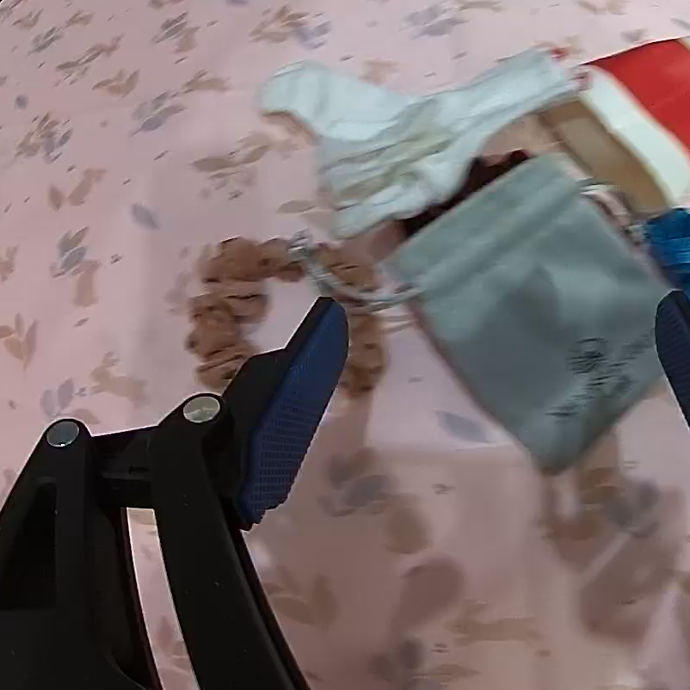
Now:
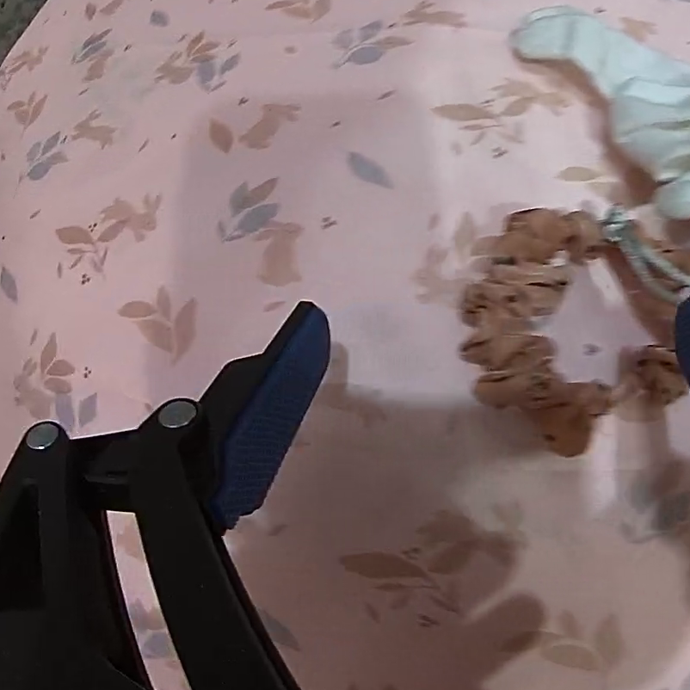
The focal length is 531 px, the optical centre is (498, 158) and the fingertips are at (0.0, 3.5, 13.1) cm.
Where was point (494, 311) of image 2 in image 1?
[204, 318]
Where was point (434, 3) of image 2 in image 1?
[208, 72]
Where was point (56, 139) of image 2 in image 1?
out of view
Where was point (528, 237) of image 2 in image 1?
[225, 261]
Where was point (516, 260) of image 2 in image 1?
[219, 279]
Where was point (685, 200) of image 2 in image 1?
[345, 222]
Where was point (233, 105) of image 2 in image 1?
[64, 172]
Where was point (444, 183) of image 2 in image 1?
[193, 222]
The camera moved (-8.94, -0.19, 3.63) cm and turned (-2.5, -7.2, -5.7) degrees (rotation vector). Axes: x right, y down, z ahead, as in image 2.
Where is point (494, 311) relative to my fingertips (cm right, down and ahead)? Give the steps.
Same point in image 1: (204, 318)
Lens distortion: too large to triangulate
Depth ≈ 14.8 cm
Right of the camera = (x - centre x) · depth / focal length = (494 - 498) · 14.8 / 531 = -0.1 cm
Down from the camera = (y - centre y) · depth / focal length = (311 - 158) · 14.8 / 531 = 4.3 cm
From the fingertips = (right, down, depth) - fingertips = (-0.1, 4.3, 14.8) - (0.0, 3.5, 13.1) = (-0.1, 0.8, 1.7) cm
Between the fingers? maybe
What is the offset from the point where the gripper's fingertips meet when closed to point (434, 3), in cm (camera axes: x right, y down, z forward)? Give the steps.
Same point in image 1: (208, 72)
Lens distortion: too large to triangulate
Depth ≈ 23.5 cm
Right of the camera ≈ -2.9 cm
Down from the camera ≈ -7.1 cm
From the fingertips = (right, down, depth) - fingertips = (-2.9, -7.1, 23.5) - (0.0, 3.5, 13.1) = (-2.9, -10.6, 10.4) cm
Between the fingers? no
